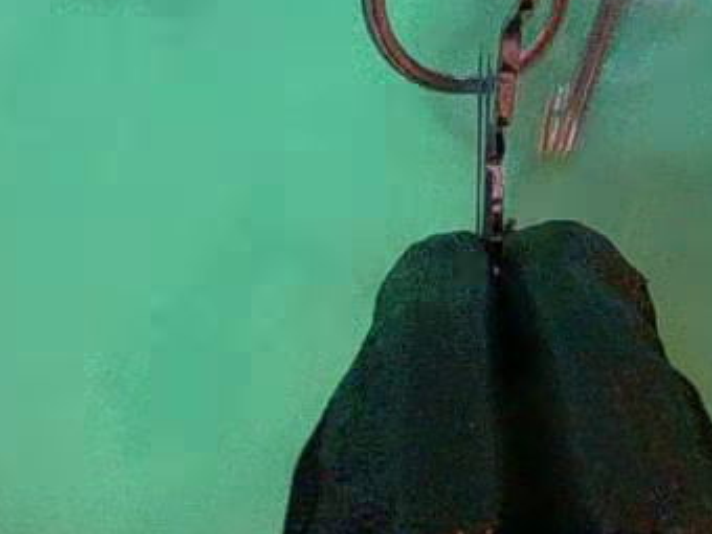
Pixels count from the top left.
Is the surface at (105, 193) located more distant from the camera compared to the surface at (28, 501)? Reply YES or NO. -> NO.
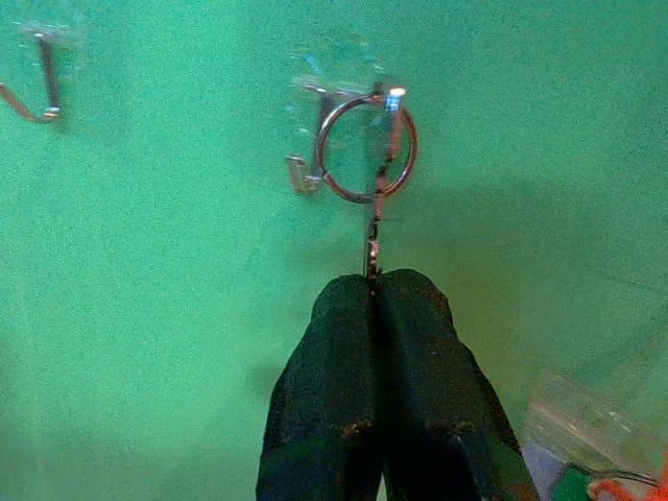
Is the surface at (99, 48) located more distant from the camera compared to the surface at (549, 239)? Reply YES or NO. -> YES.
